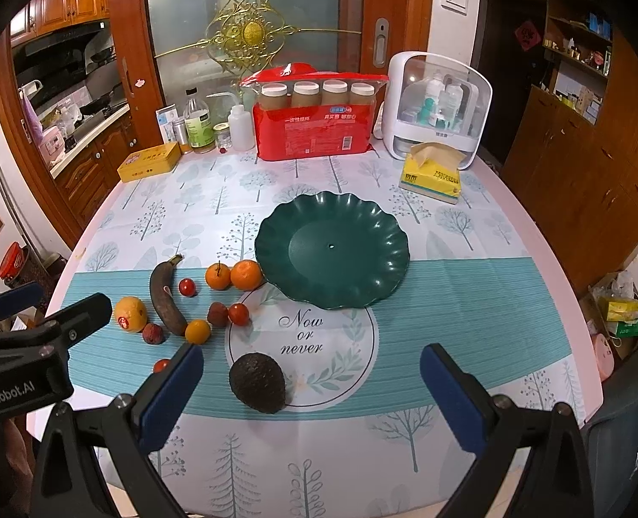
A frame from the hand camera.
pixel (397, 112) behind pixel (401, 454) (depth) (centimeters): 29.5
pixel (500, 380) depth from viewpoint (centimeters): 27.9
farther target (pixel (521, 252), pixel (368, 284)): pixel (521, 252)
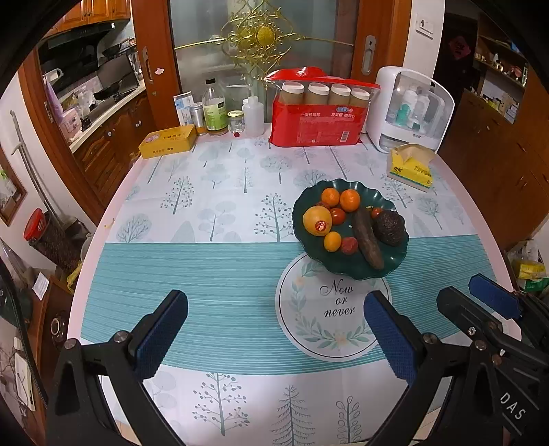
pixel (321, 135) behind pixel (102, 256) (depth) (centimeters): 19.0
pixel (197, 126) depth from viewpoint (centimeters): 61.6
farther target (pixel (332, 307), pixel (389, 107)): pixel (389, 107)
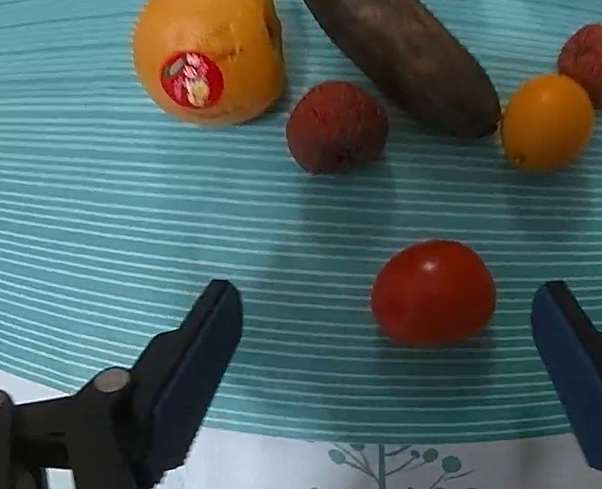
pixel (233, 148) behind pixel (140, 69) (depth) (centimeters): 2.9
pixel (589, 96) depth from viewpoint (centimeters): 13.9
